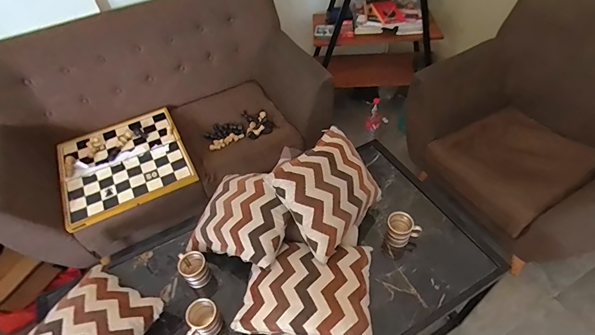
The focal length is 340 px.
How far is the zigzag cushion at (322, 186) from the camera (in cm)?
97.9
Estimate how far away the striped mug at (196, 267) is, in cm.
102.0
